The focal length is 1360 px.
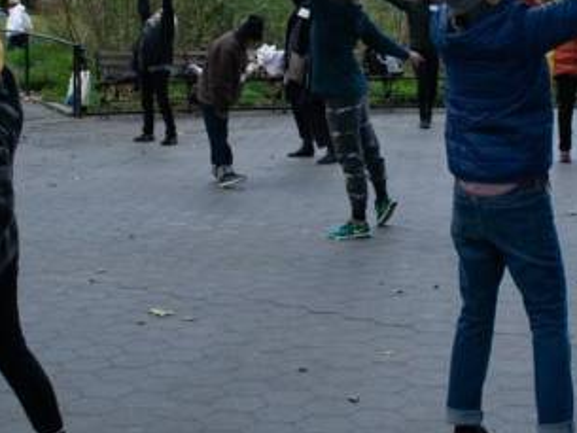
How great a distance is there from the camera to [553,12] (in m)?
4.23

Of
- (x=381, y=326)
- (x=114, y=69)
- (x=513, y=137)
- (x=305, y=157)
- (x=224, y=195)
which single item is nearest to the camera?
(x=513, y=137)

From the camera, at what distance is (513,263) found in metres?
4.41

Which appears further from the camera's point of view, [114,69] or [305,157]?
[114,69]

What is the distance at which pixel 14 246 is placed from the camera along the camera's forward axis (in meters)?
4.28

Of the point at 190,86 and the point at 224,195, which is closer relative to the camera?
the point at 224,195

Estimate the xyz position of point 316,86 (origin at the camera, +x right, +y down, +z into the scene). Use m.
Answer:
(0.19, -0.87, 9.05)

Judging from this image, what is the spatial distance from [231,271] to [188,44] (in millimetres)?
14036

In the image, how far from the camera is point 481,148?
441 cm

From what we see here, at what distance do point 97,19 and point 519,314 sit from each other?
1605 centimetres

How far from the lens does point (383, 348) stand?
6.30m

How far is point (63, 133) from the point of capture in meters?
16.9

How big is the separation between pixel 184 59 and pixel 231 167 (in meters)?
8.02

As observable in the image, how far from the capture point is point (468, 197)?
14.7ft

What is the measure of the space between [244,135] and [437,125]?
104 inches

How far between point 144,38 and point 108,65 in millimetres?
4970

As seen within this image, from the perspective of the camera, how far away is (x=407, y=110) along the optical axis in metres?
19.7

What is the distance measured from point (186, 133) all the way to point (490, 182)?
12.5m

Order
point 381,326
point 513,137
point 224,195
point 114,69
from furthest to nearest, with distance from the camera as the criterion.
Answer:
point 114,69 → point 224,195 → point 381,326 → point 513,137

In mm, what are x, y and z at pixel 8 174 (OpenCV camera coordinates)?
(-835, -126, 4149)

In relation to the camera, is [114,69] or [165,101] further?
[114,69]

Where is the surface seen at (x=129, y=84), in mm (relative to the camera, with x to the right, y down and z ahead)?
(-2262, -1892, 19605)

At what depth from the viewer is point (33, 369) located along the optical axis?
4444mm
